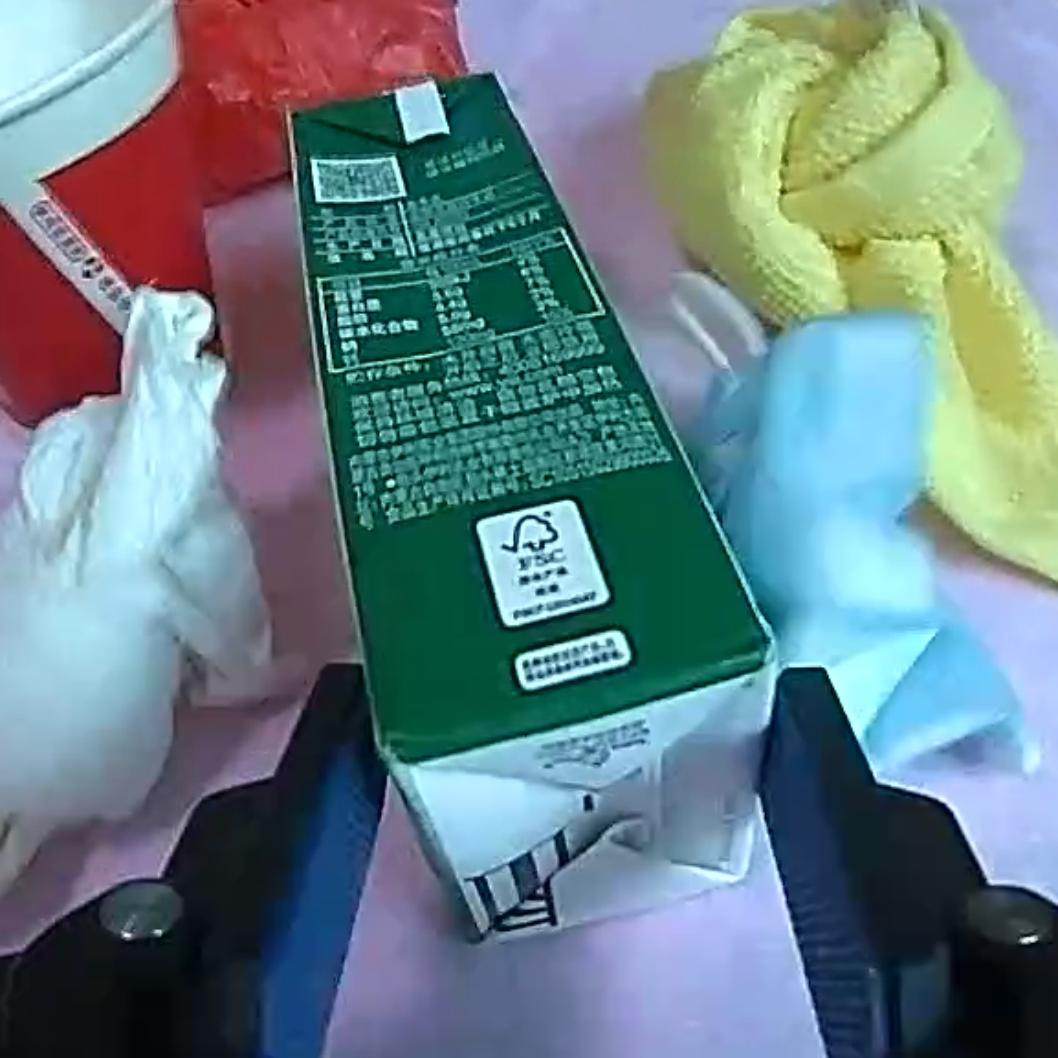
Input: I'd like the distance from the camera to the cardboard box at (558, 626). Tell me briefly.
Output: The cardboard box at (558, 626) appears at a camera distance of 106 millimetres.
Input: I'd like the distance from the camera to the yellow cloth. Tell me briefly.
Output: The yellow cloth appears at a camera distance of 182 millimetres.
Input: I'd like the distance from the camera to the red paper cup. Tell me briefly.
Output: The red paper cup appears at a camera distance of 154 millimetres.
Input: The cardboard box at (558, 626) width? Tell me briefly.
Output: The cardboard box at (558, 626) is approximately 37 millimetres in width.
